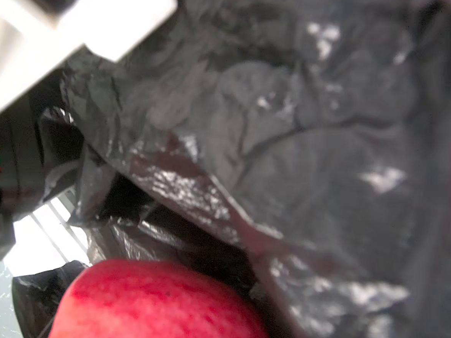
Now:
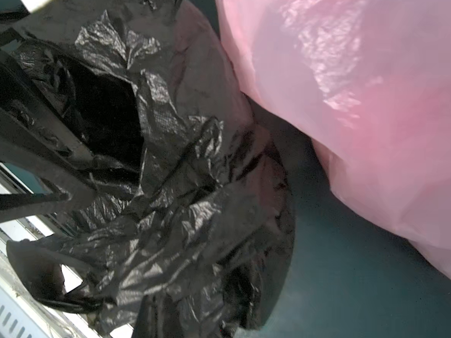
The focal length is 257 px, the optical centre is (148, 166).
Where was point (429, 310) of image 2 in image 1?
out of view
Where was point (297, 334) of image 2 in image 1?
out of view
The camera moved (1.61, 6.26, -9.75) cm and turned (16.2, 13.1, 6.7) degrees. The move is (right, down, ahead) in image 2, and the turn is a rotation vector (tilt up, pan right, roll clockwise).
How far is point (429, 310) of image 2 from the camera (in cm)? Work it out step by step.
Same point in image 1: out of view, so can't triangulate
Estimated depth: about 19.9 cm
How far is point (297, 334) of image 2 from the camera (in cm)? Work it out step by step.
Same point in image 1: out of view, so can't triangulate
Estimated depth: about 22.1 cm
